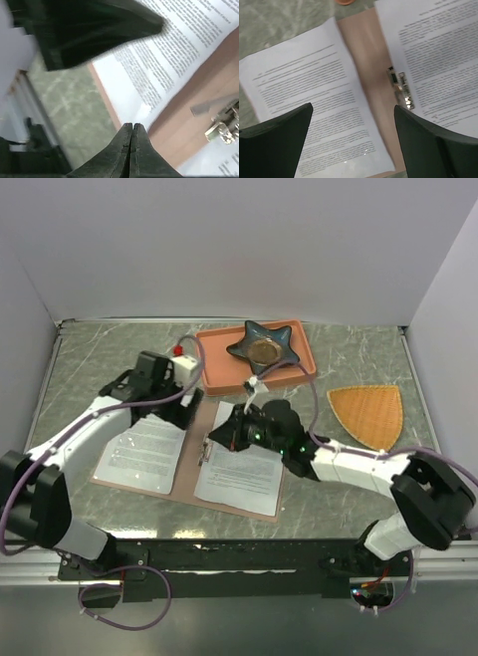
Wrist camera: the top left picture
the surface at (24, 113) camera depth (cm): 61
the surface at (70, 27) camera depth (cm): 16
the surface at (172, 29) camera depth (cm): 34
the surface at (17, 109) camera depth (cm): 64
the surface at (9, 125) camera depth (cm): 66
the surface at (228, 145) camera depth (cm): 25
